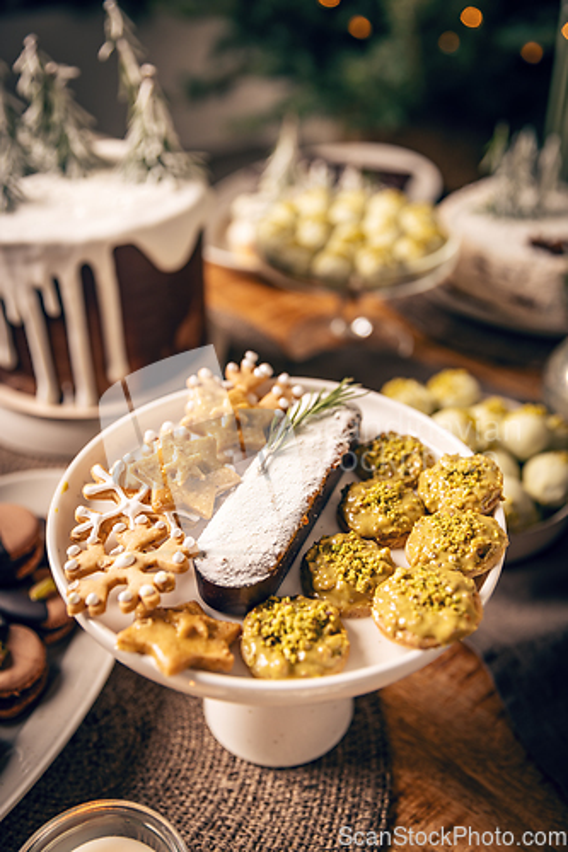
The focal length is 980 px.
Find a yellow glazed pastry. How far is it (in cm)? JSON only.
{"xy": [294, 639], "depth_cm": 53.0}
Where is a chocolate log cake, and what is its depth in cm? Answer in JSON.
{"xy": [272, 515], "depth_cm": 56.6}
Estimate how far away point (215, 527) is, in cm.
56.3
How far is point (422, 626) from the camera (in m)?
0.53
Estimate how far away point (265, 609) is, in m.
0.55
